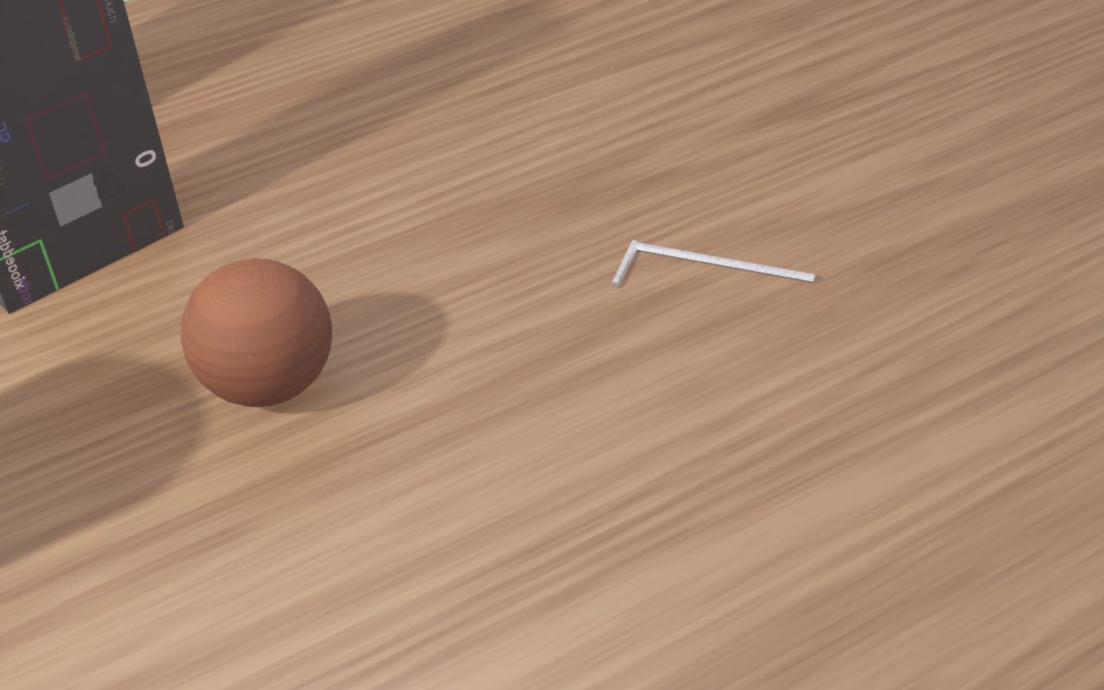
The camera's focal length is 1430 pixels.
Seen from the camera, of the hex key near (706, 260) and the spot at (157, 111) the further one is the spot at (157, 111).
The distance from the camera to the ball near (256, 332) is 51.8 cm.
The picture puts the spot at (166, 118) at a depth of 71.0 cm.
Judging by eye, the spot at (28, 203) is 58.3 cm from the camera.
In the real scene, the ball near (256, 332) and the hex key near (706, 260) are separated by 19.8 cm, point to point.
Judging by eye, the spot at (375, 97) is 71.8 cm from the camera.
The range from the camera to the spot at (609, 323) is 58.5 cm.
